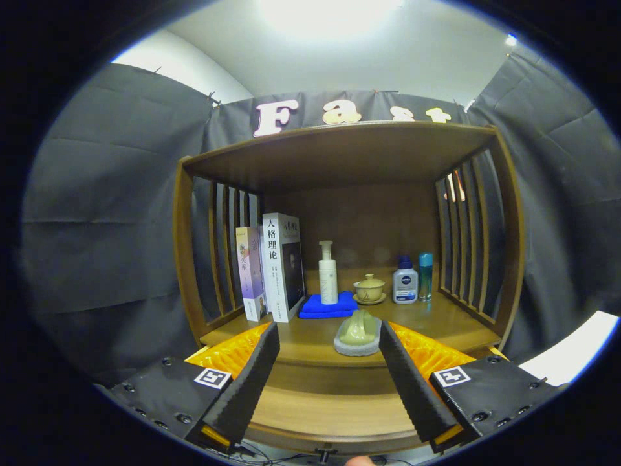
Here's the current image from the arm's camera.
(1) Would the worktop at x=464, y=327 be farther from the viewpoint than the blue cap at x=405, y=261? Yes or no?
Solution: No
(2) Say which is more distant from the camera: the saucer at x=378, y=301 or the surface at x=465, y=280. Reply in plain English.
Solution: The saucer at x=378, y=301 is deeper.
(3) Please compare the surface at x=370, y=277 and the surface at x=252, y=151 and say which is nearer to the camera. Reply in plain English.
Solution: Closer: the surface at x=252, y=151
(4) What's the z-distance of the surface at x=178, y=199 from the camera? Reply in plain English.
Solution: Around 323 mm.
(5) What's the depth of the surface at x=303, y=238 in this frame? Reply in plain English.
Solution: Close to 628 mm.
